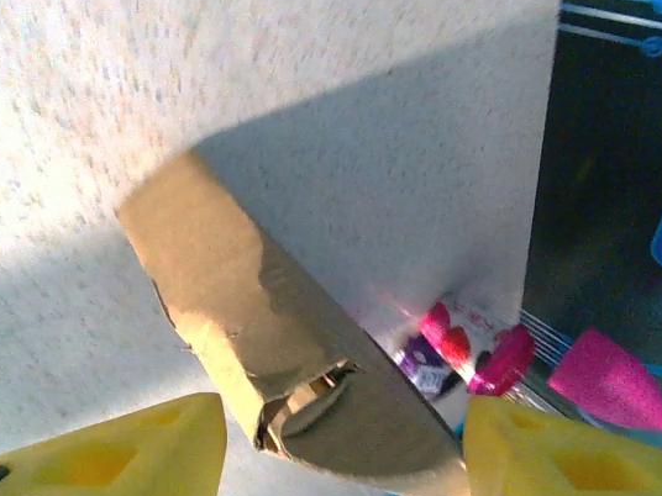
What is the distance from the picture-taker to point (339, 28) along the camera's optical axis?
0.943 feet

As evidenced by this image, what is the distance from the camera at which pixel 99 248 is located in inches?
10.34

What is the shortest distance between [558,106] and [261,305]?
443 mm

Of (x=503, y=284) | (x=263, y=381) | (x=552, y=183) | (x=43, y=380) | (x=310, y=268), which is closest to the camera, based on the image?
(x=263, y=381)

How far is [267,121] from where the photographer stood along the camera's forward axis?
290 mm

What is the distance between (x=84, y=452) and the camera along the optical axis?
70 mm

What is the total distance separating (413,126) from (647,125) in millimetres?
233

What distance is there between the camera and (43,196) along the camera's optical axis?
230mm

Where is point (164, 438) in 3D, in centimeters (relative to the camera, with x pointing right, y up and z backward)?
(-2.5, -2.8, -7.2)

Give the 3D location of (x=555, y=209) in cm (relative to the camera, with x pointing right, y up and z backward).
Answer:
(28.1, 4.9, -59.5)

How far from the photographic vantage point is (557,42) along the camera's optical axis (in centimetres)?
44.8

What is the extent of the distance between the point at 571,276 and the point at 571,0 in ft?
1.224

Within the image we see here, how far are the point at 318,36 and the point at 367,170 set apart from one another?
0.118 meters

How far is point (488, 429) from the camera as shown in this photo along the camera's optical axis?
7.8 centimetres

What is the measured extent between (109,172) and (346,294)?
0.249 m

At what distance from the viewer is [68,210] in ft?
0.791

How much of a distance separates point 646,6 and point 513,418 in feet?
1.400

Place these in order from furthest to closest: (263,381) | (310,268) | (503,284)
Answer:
(503,284)
(310,268)
(263,381)

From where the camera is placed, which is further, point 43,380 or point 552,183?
point 552,183

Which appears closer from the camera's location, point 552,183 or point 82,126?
point 82,126

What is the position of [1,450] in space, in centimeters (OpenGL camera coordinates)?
(-19.8, -12.3, -29.0)

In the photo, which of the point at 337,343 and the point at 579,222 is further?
the point at 579,222

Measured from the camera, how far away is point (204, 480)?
0.274ft
